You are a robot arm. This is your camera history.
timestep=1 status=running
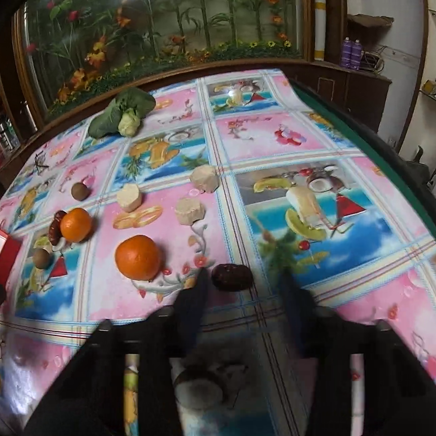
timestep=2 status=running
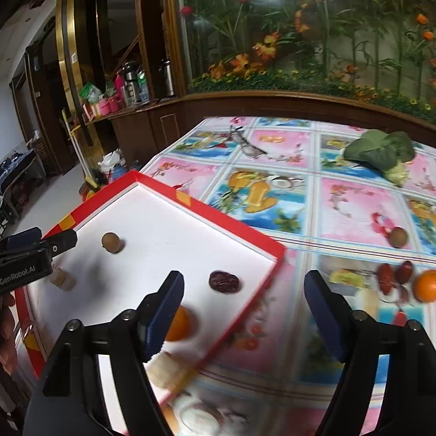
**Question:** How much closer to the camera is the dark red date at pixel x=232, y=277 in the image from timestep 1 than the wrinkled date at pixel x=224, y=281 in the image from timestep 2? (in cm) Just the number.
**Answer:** 4.1

